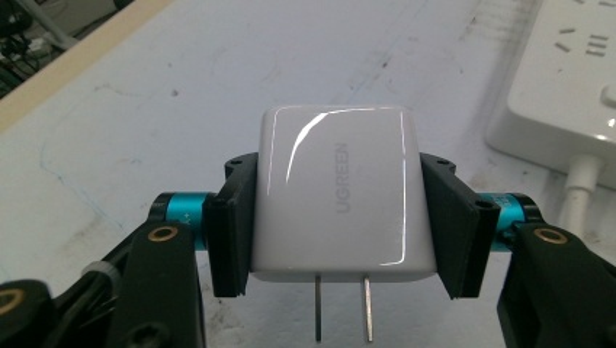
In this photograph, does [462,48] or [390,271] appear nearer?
[390,271]

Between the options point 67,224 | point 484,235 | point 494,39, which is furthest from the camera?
point 494,39

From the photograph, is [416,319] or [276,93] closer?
[416,319]

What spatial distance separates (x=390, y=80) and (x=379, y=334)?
15.0cm

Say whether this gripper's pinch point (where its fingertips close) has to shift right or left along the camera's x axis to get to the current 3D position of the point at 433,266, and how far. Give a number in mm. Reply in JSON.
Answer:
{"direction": "right", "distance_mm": 23}

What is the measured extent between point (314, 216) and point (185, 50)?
22.3cm

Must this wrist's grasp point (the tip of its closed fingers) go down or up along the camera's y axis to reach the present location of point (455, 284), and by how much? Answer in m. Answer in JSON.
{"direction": "down", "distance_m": 0.024}

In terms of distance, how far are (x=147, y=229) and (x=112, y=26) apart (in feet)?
0.993

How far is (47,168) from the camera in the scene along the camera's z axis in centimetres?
21.1

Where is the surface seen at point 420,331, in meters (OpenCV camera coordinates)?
(0.049, 0.068, 0.136)

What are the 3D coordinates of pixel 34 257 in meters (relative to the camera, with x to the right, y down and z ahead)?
(-0.158, 0.048, 0.180)

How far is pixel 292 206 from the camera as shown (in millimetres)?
89

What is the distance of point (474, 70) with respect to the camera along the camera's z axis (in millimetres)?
201

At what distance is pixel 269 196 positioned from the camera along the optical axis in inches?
3.60

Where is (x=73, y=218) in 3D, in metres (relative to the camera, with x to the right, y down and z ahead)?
(-0.142, 0.027, 0.189)

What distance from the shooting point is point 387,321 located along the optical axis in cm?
14.0

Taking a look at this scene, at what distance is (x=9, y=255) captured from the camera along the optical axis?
7.20 inches

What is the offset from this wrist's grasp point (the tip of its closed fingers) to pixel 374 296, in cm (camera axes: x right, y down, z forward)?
(2.1, 5.5, 3.4)

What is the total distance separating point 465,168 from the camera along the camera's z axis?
169mm

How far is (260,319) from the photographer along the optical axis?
0.483 feet

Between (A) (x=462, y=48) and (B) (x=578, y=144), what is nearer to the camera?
(B) (x=578, y=144)

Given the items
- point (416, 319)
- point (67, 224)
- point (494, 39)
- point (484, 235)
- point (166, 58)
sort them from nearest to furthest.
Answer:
point (484, 235) < point (416, 319) < point (67, 224) < point (494, 39) < point (166, 58)

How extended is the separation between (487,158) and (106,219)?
220 mm

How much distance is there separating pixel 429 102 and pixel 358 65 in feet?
0.181

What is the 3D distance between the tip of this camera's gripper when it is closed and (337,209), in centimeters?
2.6

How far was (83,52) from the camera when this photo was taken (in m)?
0.277

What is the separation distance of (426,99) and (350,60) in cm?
6.0
